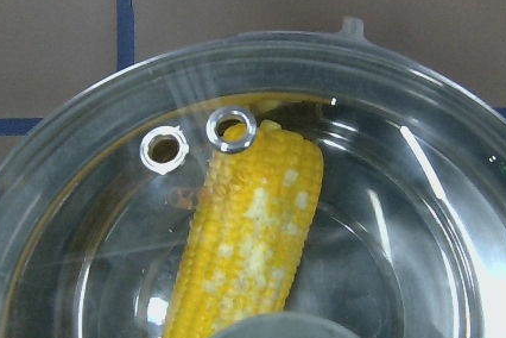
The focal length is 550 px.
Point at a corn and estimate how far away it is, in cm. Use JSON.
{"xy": [259, 193], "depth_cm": 22.9}
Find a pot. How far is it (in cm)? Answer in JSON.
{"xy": [451, 250], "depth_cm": 24.4}
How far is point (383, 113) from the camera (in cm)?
20.3
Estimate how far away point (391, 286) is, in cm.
27.8
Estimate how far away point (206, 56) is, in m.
0.191
